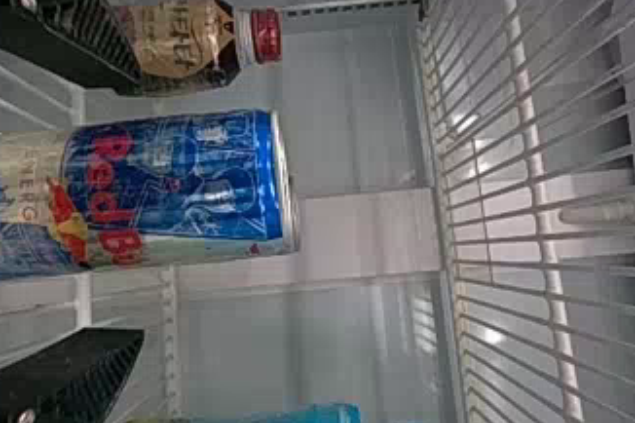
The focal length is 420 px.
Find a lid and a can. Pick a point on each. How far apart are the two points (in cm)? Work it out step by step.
Lid: at (265, 22), depth ≈ 30.2 cm
Can: at (160, 192), depth ≈ 13.0 cm
Difference across the image ≈ 12.9 cm
Depth difference = 30.2 - 13.0 = 17.2 cm
Total distance = √(difference across the image² + depth difference²) = √(12.9² + 17.2²) = 21.5 cm
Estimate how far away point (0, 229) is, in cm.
13.1
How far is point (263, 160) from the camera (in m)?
0.132
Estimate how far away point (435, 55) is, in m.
0.415
